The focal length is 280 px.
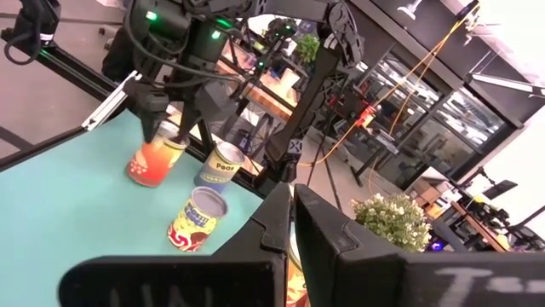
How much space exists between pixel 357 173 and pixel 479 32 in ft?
7.945

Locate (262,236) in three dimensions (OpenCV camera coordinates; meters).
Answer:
(-0.002, 0.020, 0.066)

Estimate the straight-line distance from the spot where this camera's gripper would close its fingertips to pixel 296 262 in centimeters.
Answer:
27.5

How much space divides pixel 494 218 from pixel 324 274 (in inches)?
158.12

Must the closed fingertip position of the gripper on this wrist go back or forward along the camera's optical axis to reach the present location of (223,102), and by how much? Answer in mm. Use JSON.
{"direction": "forward", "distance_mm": 306}

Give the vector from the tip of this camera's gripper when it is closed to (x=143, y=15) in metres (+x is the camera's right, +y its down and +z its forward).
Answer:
(-0.167, -0.184, 0.229)

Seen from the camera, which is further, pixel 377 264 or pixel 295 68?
pixel 295 68

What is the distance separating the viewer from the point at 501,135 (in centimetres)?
411.4

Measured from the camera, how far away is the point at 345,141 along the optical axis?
418.4cm

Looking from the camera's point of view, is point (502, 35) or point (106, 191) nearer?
point (106, 191)

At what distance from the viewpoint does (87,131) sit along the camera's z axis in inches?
19.97

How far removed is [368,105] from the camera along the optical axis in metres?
3.832

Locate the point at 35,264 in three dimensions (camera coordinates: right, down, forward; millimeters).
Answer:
(-254, 122, 297)

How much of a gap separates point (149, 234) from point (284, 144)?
0.328 m

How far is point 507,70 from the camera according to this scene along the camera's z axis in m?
3.750

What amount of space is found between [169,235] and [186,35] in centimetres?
29.6

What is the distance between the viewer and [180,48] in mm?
394

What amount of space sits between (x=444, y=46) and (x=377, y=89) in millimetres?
1006

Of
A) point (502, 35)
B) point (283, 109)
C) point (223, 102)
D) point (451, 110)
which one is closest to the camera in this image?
point (223, 102)

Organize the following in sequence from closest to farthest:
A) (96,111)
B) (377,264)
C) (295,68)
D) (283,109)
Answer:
(377,264) < (96,111) < (283,109) < (295,68)

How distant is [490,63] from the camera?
12.343 ft

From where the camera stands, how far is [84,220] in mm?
370

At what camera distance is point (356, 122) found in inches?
152.46

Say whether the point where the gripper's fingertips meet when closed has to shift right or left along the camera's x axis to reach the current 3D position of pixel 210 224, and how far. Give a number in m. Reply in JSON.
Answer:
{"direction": "left", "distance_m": 0.100}

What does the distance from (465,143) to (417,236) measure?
458.7cm

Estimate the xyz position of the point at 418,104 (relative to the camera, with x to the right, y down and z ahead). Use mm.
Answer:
(2190, -702, 4125)

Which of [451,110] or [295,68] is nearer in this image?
[295,68]
